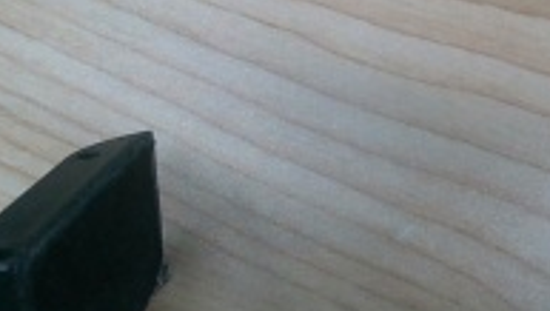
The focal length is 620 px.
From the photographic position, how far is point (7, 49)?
12.8 centimetres

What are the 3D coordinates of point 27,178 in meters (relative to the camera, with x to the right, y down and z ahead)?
(-0.043, 0.004, 0.114)

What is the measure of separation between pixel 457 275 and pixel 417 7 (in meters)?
0.055

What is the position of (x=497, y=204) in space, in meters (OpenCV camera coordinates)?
(0.038, 0.008, 0.102)

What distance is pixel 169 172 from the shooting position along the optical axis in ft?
0.366

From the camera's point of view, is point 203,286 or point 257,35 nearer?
point 203,286

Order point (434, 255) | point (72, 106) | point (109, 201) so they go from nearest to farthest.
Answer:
1. point (109, 201)
2. point (434, 255)
3. point (72, 106)

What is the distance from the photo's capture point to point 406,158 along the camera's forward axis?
108 millimetres

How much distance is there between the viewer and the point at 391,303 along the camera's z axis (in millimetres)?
97

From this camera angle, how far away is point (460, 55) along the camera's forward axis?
0.380 feet

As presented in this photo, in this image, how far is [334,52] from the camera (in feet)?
0.391

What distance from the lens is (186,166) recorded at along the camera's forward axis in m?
0.112

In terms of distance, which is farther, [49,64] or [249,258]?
[49,64]

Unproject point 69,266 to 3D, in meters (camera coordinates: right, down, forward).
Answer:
(-0.021, 0.011, 0.067)

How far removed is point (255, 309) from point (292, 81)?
43 millimetres

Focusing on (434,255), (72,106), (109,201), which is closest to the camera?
(109,201)

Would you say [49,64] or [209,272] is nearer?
[209,272]

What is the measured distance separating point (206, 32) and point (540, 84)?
6.5 cm

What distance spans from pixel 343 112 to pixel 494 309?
43 millimetres

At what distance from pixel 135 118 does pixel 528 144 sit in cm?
7.1

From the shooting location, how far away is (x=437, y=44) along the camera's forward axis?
117mm

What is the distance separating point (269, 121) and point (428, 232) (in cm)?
3.5

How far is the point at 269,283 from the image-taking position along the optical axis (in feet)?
0.330
